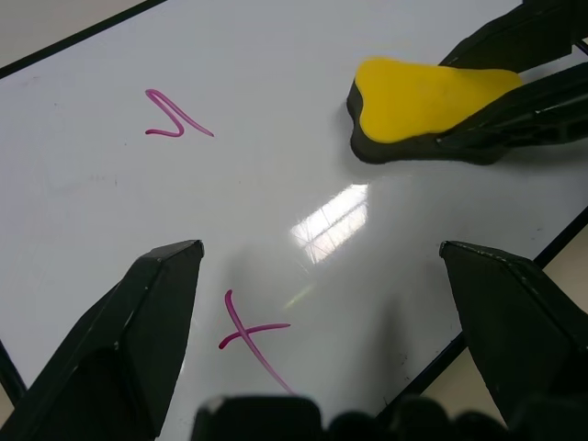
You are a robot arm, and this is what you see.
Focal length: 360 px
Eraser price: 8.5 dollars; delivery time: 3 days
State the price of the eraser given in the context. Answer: 8.5 dollars
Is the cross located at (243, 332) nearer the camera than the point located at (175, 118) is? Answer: yes
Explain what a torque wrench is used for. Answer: A torque wrench is used to tighten a bolt or nut to a specific torque.
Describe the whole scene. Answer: A glossy white board with dark edges has two pink marks drawn on it. A yellow and black eraser-like block sits on the board, held by a dark gripper at the upper right. More dark gripper parts show at the left, right and bottom edges of the photo.
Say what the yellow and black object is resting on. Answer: It is resting on a glossy white board.
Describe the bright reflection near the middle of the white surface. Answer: It is a bright white patch split by thin darker lines, like a reflected window.
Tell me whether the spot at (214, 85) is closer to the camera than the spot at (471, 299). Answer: no
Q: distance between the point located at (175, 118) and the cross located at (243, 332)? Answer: 3.6 in
